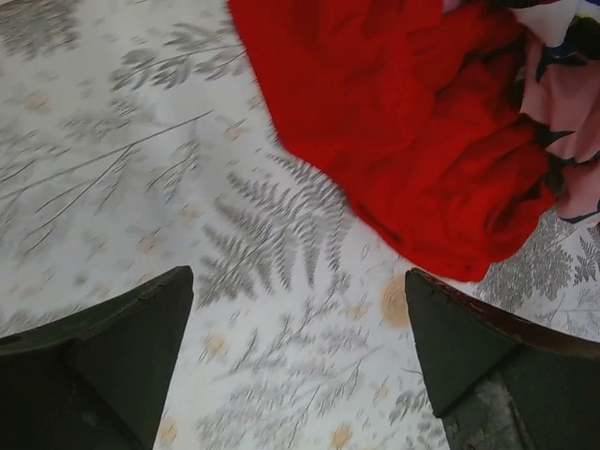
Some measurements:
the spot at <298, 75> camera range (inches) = 9.4
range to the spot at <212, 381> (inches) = 9.6
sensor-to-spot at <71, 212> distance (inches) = 8.1
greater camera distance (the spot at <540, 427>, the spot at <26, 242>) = spot at <26, 242>
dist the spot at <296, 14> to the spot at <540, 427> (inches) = 9.4
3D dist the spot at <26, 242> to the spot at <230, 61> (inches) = 6.3
